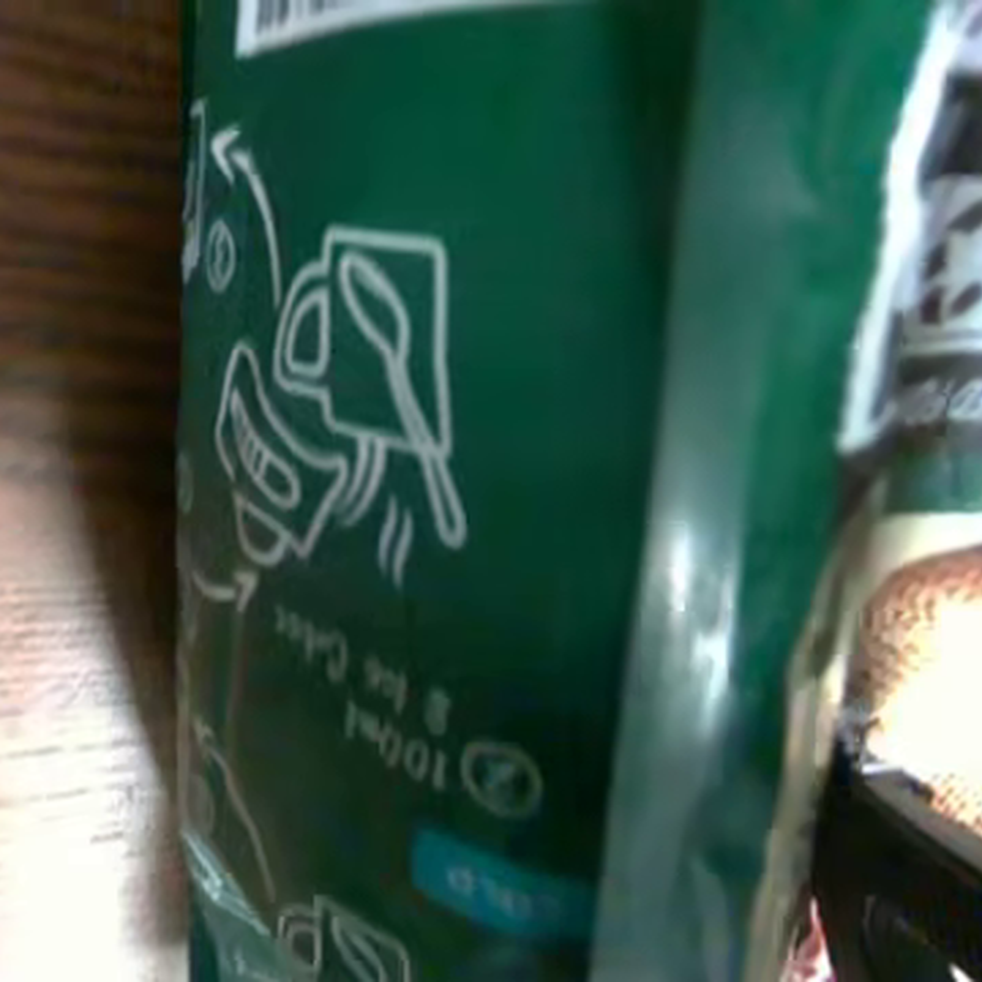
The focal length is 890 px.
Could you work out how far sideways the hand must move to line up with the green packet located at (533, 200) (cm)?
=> 1.0 cm to the right.
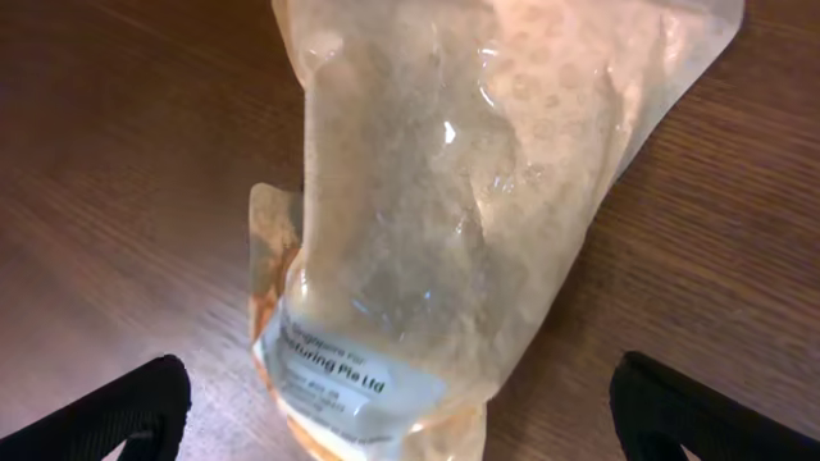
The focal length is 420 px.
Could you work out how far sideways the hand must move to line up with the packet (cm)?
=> 2.2 cm to the right.
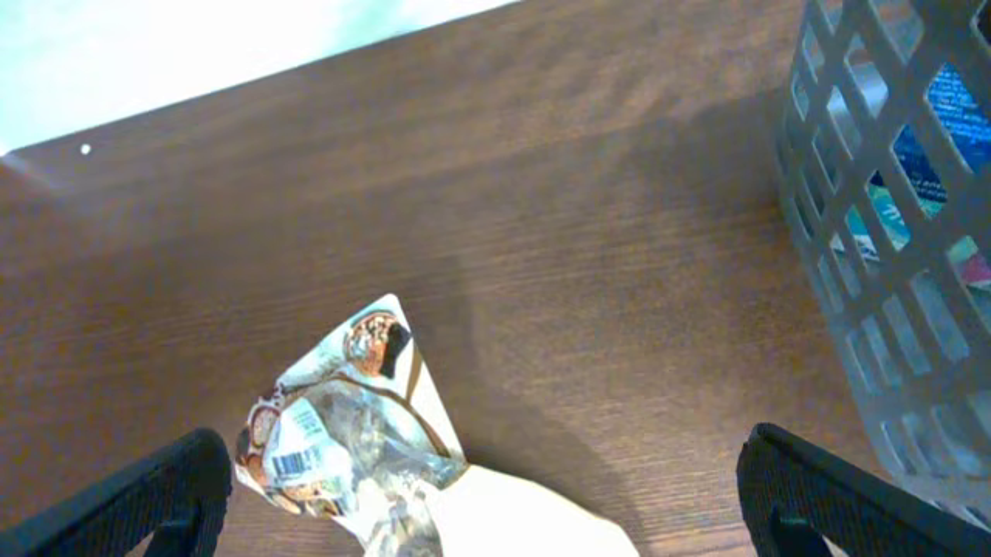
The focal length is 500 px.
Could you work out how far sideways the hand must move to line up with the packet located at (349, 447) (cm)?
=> 7.3 cm to the left.
